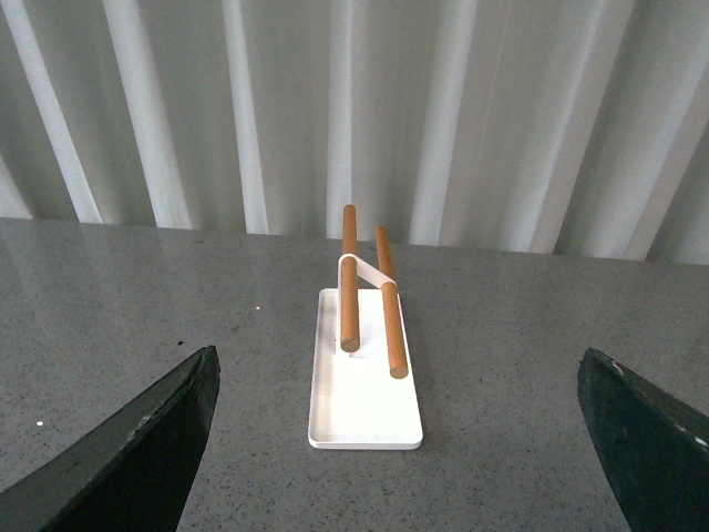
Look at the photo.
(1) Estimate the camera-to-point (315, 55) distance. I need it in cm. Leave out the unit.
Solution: 61.5
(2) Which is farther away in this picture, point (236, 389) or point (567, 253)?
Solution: point (567, 253)
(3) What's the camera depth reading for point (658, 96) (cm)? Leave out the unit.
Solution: 60.3
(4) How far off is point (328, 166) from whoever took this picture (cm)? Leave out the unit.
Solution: 69.4
